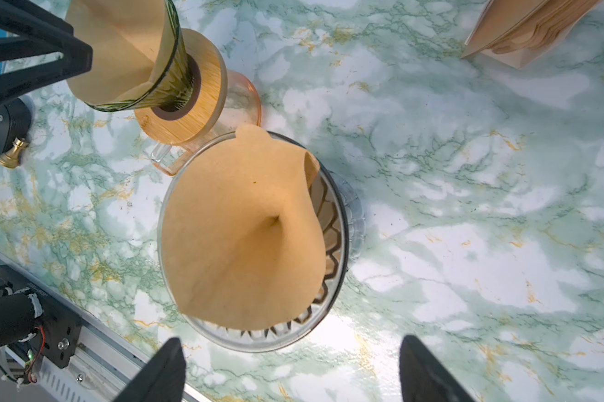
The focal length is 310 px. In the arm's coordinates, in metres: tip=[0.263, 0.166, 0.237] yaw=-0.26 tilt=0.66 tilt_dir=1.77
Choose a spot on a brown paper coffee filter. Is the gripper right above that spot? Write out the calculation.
Brown paper coffee filter: pixel (243, 236)
Where the gripper would land: (329, 299)
Offset right in the picture ≈ -0.065 m
Offset up in the picture ≈ 0.026 m
Picture right, in the arm's axes = (cos(yaw), sin(yaw)) = (cos(-0.26), sin(-0.26)) = (0.966, -0.257)
Picture up, in the arm's axes = (-sin(yaw), cos(yaw)) = (0.257, 0.966)
Move = offset right × picture right + offset up × picture up = -0.065 × (0.966, -0.257) + 0.026 × (0.257, 0.966) = (-0.056, 0.042) m
New position = tip + move = (0.263, 0.166) + (-0.056, 0.042) = (0.207, 0.208) m
Distance to move = √((-0.056)² + 0.042²) = 0.070 m
Lined up (within 0.02 m)? 0.070 ≥ 0.02, so no
